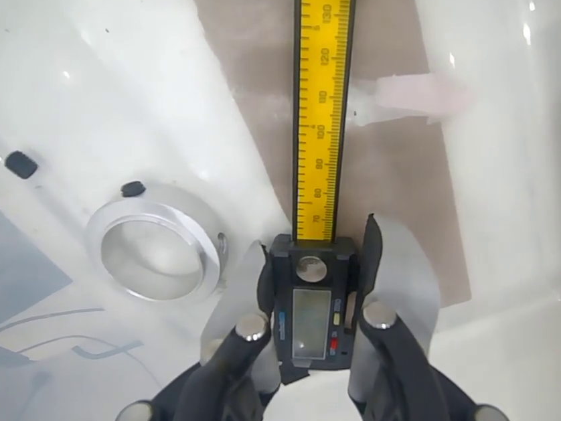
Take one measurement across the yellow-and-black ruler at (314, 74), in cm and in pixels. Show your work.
Physical size ≈ 1.4 cm
Opposite edges: (295, 73), (348, 77)
Apparent size = √((348 - 295)² + (77 - 73)²) = 53 px
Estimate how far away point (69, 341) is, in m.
0.150
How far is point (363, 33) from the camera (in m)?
0.082
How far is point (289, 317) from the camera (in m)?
0.118
